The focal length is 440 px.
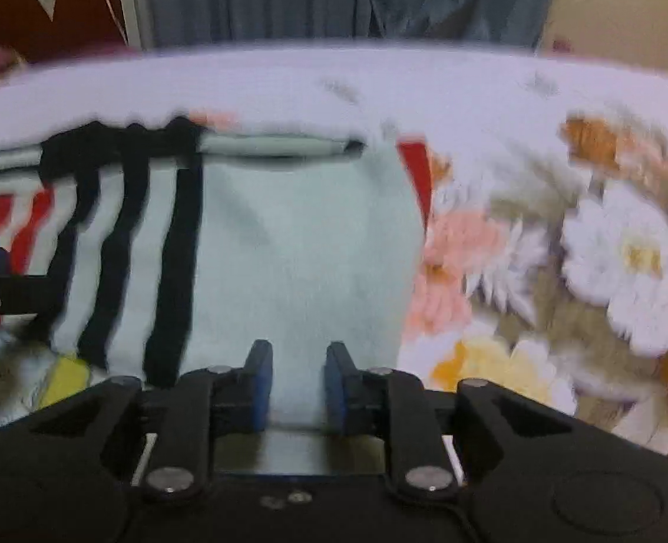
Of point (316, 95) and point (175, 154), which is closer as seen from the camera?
point (175, 154)

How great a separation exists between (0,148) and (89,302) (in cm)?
28.3

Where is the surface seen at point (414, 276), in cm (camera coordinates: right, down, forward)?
(4.0, 0.2, 21.4)

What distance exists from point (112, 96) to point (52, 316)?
12.30 inches

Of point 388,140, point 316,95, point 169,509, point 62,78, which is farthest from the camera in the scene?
point 62,78

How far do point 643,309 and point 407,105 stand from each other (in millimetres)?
267

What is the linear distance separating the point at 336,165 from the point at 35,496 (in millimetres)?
259

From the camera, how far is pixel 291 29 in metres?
1.362

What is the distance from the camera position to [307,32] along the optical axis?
1369mm

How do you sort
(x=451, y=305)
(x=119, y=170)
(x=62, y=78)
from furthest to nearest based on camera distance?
(x=62, y=78)
(x=119, y=170)
(x=451, y=305)

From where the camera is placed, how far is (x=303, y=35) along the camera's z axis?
137.7 cm

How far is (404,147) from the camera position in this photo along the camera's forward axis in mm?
281

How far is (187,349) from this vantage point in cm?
18.3

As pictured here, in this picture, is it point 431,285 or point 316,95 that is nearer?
point 431,285

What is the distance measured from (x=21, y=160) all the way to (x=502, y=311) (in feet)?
1.290

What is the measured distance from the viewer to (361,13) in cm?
130.4

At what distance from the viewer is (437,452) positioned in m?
0.067

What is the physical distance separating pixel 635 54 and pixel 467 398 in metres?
1.939

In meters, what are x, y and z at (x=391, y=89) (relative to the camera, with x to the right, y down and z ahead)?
(0.058, -0.176, 0.399)

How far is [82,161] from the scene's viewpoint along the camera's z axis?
303 mm

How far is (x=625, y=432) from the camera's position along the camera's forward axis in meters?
0.158

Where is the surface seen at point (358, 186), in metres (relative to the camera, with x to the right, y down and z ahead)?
(0.015, -0.052, 0.262)

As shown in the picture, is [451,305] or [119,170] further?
[119,170]
